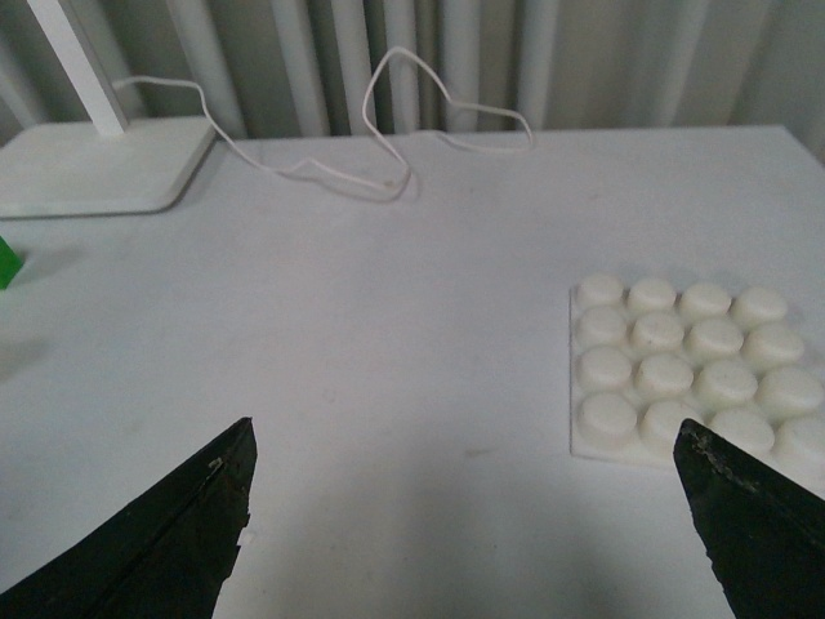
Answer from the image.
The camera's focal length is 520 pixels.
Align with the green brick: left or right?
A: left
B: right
A: left
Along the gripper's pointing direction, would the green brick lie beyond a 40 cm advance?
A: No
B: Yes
A: No
